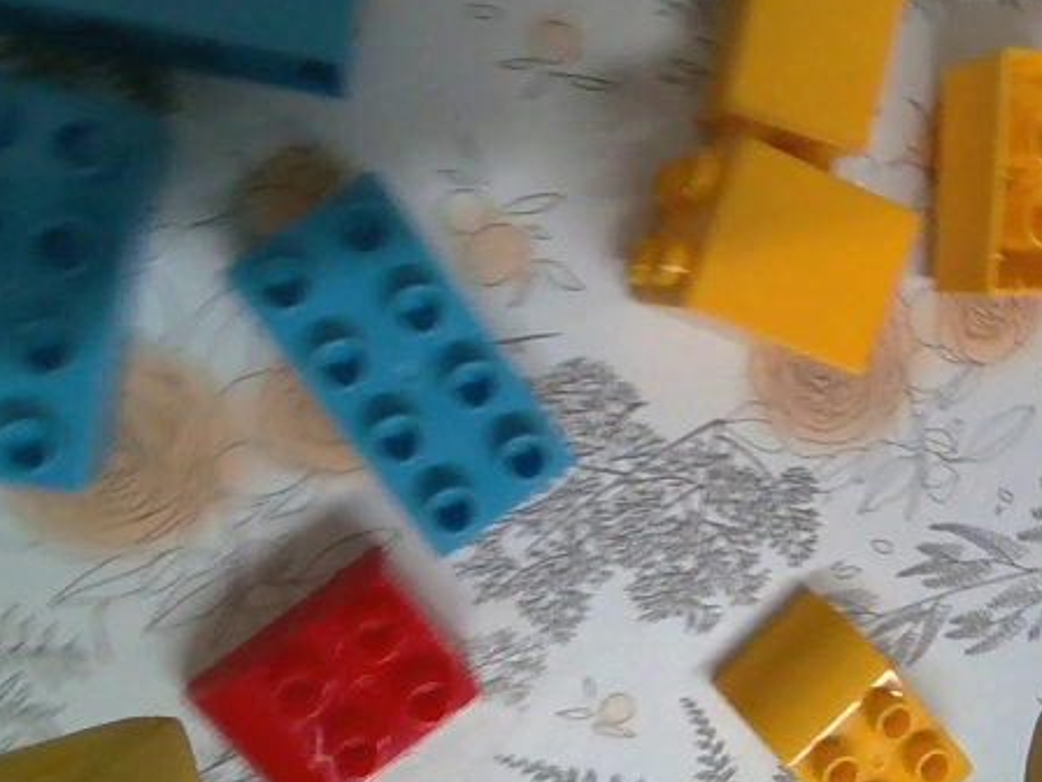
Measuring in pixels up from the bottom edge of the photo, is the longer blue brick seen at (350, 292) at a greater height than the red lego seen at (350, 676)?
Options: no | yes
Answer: yes
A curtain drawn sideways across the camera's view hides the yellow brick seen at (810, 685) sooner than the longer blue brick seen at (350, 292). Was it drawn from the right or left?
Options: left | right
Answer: right
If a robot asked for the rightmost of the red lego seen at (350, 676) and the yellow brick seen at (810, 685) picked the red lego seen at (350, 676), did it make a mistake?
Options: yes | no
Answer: yes
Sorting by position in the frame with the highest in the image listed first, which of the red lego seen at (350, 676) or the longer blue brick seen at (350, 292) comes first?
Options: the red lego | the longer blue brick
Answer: the longer blue brick
